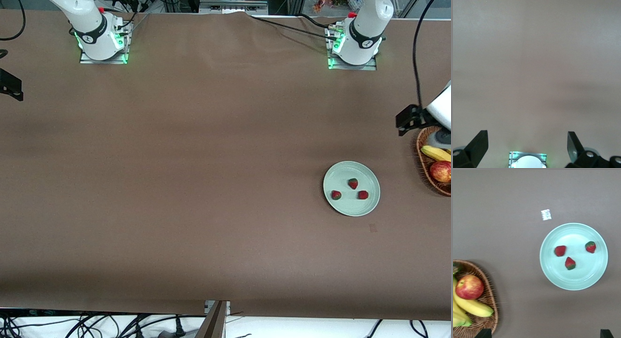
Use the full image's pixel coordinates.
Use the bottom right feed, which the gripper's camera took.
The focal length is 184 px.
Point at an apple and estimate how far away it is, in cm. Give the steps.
Pixel: (469, 286)
Endpoints: (457, 283), (483, 291)
Apparent span = √((483 − 457)² + (291 − 283)²) = 27 px
True span ≈ 7.8 cm
Depth = focal length × true span ÷ apparent span = 184 × 7.8 ÷ 27 = 53.2 cm
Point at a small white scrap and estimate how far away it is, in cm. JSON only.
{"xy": [545, 215], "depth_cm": 54.8}
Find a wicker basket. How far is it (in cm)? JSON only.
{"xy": [476, 326], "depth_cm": 61.7}
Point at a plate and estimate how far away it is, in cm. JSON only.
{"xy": [570, 280], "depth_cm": 55.9}
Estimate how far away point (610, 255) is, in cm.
54.7
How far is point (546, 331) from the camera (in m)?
0.60
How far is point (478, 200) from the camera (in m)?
0.56
